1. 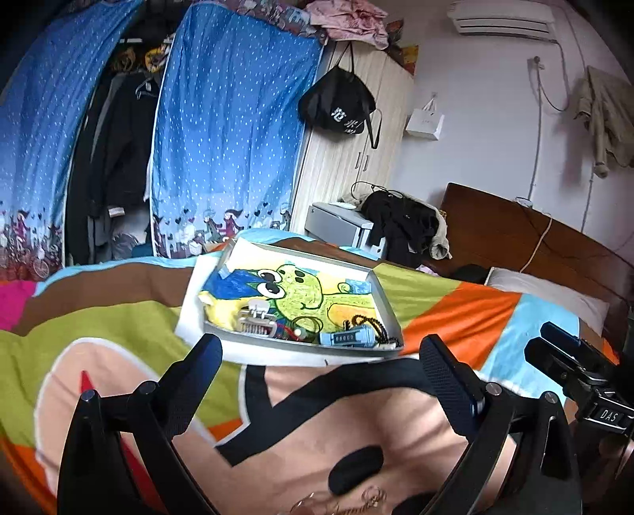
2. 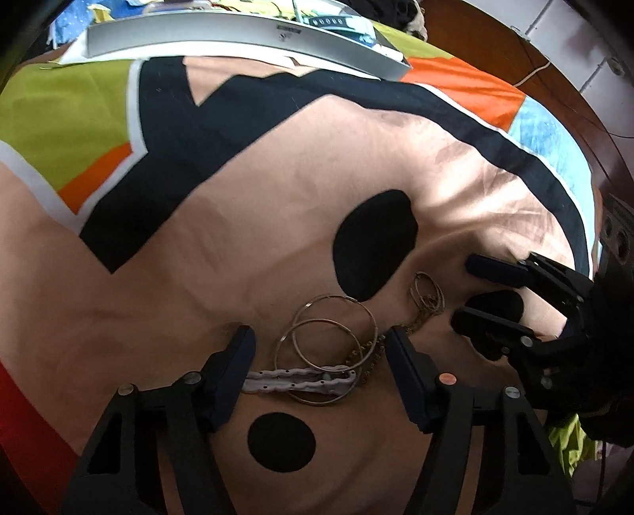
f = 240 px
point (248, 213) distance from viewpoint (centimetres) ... 13
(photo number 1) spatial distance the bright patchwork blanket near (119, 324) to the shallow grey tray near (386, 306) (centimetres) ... 50
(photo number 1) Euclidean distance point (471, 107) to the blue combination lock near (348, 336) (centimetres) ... 155
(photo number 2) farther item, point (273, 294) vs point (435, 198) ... point (435, 198)
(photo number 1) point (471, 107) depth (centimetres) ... 103
